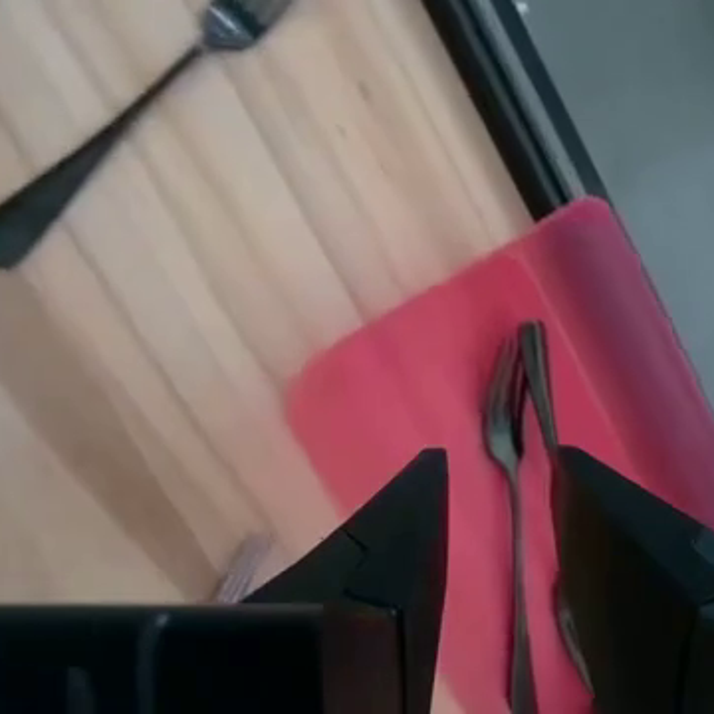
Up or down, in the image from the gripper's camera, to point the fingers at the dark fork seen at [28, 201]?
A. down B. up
B.
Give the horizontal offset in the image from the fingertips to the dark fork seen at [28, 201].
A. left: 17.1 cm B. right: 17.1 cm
A.
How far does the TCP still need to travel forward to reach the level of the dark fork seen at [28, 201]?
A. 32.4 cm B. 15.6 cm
B.
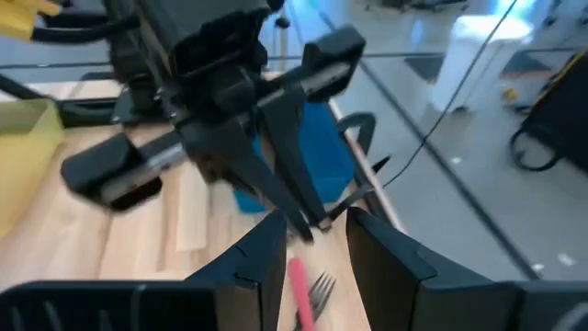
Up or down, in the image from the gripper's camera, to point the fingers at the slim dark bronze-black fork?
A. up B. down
B.
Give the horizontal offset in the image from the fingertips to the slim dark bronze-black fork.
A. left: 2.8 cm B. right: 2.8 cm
B.
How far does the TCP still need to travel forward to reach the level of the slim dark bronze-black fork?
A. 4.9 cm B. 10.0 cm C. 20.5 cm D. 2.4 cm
C.
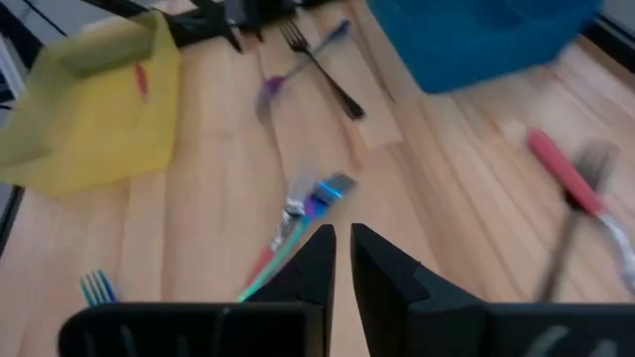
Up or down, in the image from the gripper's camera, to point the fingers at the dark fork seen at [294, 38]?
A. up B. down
A.
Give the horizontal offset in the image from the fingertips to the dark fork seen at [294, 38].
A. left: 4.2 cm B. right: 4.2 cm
A.
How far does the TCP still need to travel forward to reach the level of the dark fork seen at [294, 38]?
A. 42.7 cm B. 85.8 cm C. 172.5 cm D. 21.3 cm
A.
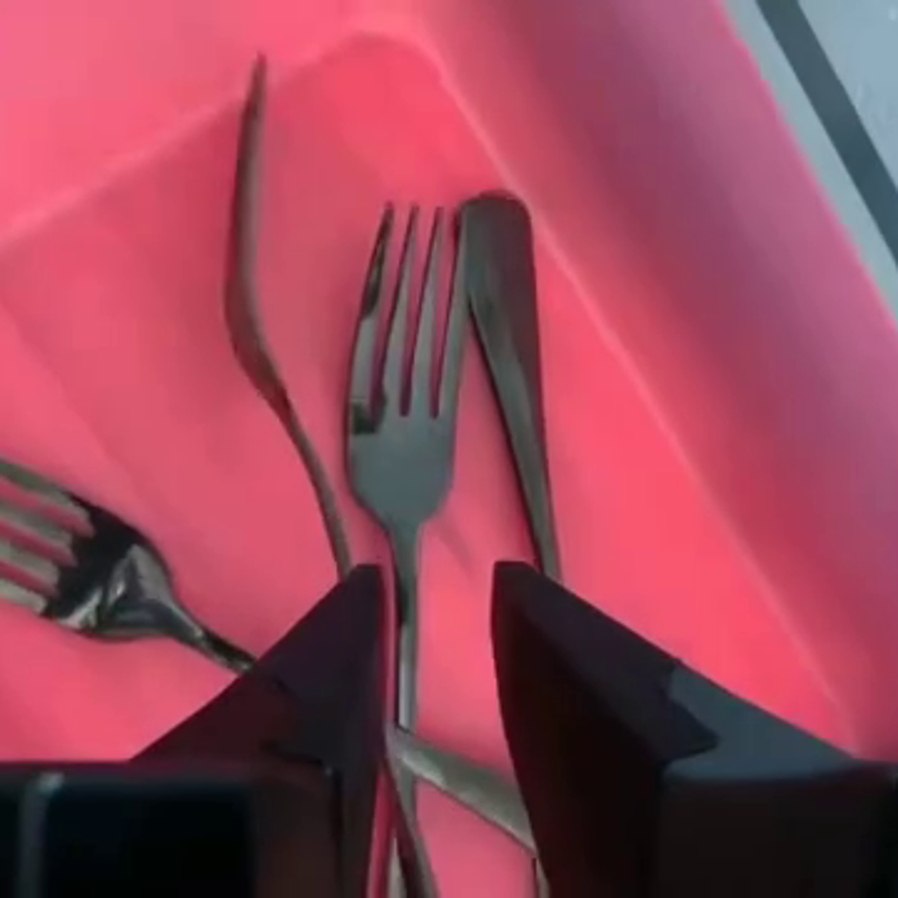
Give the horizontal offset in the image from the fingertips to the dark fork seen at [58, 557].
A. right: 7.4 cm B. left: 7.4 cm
B.
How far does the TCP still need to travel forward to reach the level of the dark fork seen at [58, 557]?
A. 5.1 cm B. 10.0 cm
A.
